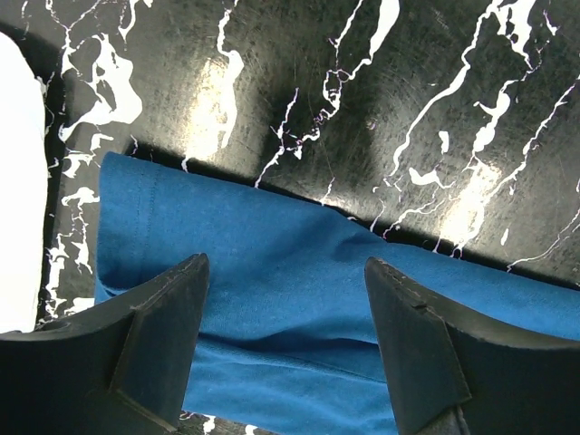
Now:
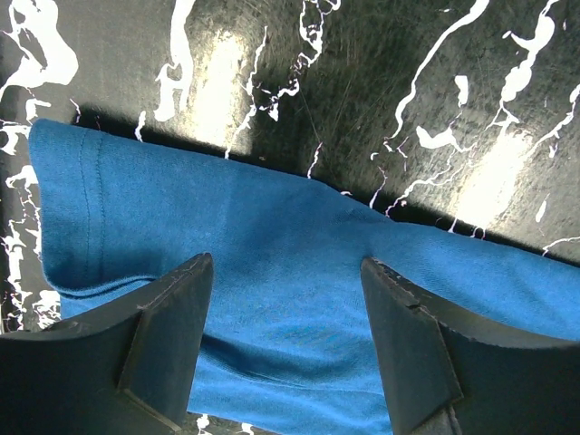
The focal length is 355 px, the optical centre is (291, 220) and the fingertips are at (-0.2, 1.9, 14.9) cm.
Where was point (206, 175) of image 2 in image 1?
[239, 201]
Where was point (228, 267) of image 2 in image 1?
[250, 277]
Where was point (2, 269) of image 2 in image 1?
[43, 278]
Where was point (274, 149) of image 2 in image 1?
[296, 181]
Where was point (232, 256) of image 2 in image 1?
[254, 268]
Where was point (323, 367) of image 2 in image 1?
[326, 367]
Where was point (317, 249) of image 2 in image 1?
[326, 262]
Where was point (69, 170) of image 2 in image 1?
[128, 194]
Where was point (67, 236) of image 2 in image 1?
[116, 248]
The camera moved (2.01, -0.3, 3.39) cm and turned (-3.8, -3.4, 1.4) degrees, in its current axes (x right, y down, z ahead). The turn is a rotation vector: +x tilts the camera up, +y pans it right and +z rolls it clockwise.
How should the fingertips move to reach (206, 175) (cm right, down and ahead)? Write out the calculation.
In image 1: (239, 201)
Lens distortion: small
Corrected for the turn = (239, 201) rotated by (3.8, 3.4, -1.4) degrees = (259, 179)
Disparity in x = 259 - 206 = 53 px
Pixels from centre = 259 - 291 = -32 px
Depth = (focal length * move right - pixels from centre * move ahead) / disparity = (355 * 2.01 - (-32) * 3.39) / 53 = (713.55 - (-108.48)) / 53 = 822.03 / 53 = 15.5 cm
Right of the camera = (x - centre x) * depth / focal length = (206 - 291) * 15.5 / 355 = -3.7 cm
Down from the camera = (y - centre y) * depth / focal length = (175 - 220) * 15.5 / 355 = -2.0 cm
Offset = (right, down, depth) - fingertips = (-3.7, -2.0, 15.5) - (-0.2, 1.9, 14.9) = (-3.5, -3.9, 0.6) cm
If I closed now, would that point be between the fingertips? no
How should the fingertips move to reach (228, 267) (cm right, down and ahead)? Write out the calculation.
In image 1: (250, 277)
Lens distortion: small
Corrected for the turn = (250, 277) rotated by (3.8, 3.4, -1.4) degrees = (273, 254)
Disparity in x = 273 - 228 = 45 px
Pixels from centre = 273 - 291 = -18 px
Depth = (focal length * move right - pixels from centre * move ahead) / disparity = (355 * 2.01 - (-18) * 3.39) / 45 = (713.55 - (-61.02)) / 45 = 774.57 / 45 = 17.2 cm
Right of the camera = (x - centre x) * depth / focal length = (228 - 291) * 17.2 / 355 = -3.1 cm
Down from the camera = (y - centre y) * depth / focal length = (267 - 220) * 17.2 / 355 = 2.3 cm
Offset = (right, down, depth) - fingertips = (-3.1, 2.3, 17.2) - (-0.2, 1.9, 14.9) = (-2.9, 0.4, 2.3) cm
If I closed now, would that point be between the fingertips? no
